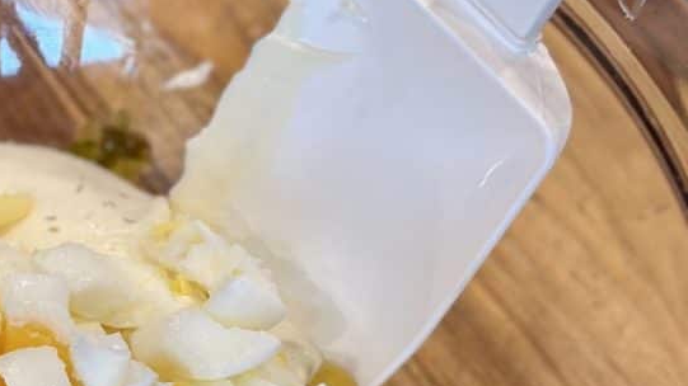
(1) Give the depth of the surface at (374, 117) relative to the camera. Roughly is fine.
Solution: 378 millimetres.
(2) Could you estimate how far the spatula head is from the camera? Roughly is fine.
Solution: 380 millimetres.
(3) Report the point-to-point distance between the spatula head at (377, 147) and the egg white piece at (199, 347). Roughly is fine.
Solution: 47 millimetres.
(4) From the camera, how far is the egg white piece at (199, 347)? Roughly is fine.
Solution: 366 millimetres.
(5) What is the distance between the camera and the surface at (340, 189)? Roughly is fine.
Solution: 386 millimetres.
